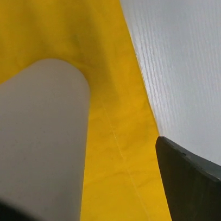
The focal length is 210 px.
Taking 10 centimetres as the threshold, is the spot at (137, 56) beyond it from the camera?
yep
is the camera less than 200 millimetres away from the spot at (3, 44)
yep
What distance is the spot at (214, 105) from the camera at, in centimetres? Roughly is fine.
It's about 22 centimetres away.
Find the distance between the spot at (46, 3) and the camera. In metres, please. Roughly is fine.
I'd say 0.16 metres.
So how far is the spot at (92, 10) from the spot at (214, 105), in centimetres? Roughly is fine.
I get 15 centimetres.
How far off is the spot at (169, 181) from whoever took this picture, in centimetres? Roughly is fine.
12 centimetres from the camera.
